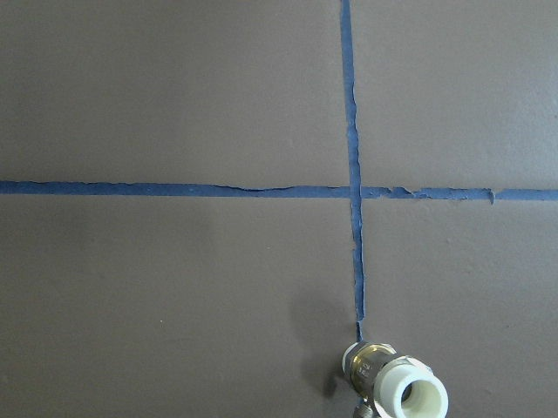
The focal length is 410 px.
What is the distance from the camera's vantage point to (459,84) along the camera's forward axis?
372mm

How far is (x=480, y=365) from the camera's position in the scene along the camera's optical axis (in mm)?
336

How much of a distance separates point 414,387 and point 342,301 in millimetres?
95

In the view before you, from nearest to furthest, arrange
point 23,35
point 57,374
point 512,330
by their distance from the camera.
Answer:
point 57,374
point 23,35
point 512,330

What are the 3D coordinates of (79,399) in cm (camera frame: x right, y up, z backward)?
(-14.2, -13.4, -28.8)

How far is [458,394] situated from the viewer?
32.9 cm

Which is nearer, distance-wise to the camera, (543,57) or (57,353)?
(57,353)

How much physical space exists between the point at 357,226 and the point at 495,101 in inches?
7.16

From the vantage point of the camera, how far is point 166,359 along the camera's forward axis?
300 mm

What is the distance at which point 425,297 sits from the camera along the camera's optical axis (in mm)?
337

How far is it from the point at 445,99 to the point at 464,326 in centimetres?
20.0

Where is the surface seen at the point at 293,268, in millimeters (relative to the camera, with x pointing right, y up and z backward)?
(11, -46, -324)

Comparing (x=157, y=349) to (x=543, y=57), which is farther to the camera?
(x=543, y=57)

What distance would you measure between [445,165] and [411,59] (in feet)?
0.334

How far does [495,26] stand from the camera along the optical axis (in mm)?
387

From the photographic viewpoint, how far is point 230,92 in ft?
1.110

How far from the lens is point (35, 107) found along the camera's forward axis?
1.025 ft

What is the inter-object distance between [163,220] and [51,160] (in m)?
0.095

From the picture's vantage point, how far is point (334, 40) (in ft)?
1.180

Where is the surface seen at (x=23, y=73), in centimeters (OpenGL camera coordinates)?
(-19.9, 10.8, -31.5)

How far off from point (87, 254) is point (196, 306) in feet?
0.294

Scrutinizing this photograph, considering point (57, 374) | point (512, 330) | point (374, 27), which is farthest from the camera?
point (374, 27)

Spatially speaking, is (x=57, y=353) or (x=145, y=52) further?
(x=145, y=52)
